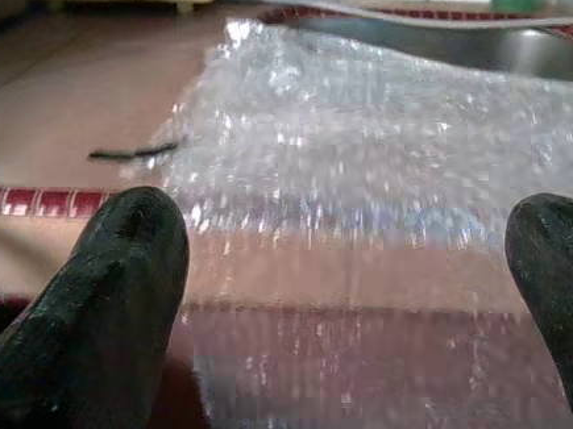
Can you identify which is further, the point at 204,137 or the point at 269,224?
the point at 204,137

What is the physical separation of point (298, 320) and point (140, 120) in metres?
0.193

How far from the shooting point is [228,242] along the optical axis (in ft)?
0.996

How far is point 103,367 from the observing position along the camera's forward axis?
6.7 cm

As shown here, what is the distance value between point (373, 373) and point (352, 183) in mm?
159

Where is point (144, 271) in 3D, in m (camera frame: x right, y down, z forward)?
(-0.021, 0.008, 0.080)

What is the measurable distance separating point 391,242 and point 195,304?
0.134 m

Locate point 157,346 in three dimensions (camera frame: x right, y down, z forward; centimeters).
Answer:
(-2.0, 2.1, 8.7)

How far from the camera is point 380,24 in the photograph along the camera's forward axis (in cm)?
71.1

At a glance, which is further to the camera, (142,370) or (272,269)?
(272,269)

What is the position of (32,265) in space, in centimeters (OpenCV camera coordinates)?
(-15.7, 3.2, 34.4)

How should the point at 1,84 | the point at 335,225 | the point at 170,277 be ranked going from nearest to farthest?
the point at 170,277
the point at 335,225
the point at 1,84

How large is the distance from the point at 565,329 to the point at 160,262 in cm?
6.5

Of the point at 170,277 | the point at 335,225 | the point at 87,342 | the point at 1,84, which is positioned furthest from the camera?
the point at 1,84

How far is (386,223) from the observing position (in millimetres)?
295

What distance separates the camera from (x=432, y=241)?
0.290 m

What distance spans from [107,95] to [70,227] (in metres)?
0.166

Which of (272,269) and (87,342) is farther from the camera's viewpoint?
(272,269)

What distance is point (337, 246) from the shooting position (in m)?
0.297

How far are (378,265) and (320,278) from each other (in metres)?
0.035

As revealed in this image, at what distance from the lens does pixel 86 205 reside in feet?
1.067

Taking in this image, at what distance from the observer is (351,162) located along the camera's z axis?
12.82 inches

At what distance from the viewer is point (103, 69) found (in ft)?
1.652
